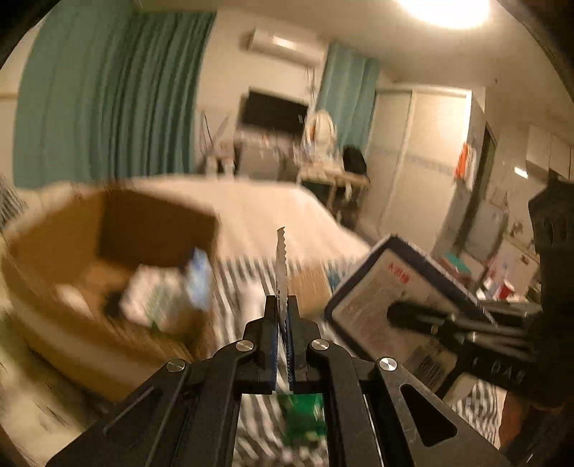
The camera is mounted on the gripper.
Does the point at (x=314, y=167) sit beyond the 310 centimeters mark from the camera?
No
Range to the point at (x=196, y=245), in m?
0.350 meters
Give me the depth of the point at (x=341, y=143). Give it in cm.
251.9 centimeters
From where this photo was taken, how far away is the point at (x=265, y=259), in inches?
18.7 inches
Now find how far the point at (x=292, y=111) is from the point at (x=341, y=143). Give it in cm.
76.4 centimeters
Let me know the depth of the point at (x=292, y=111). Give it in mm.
2163 millimeters
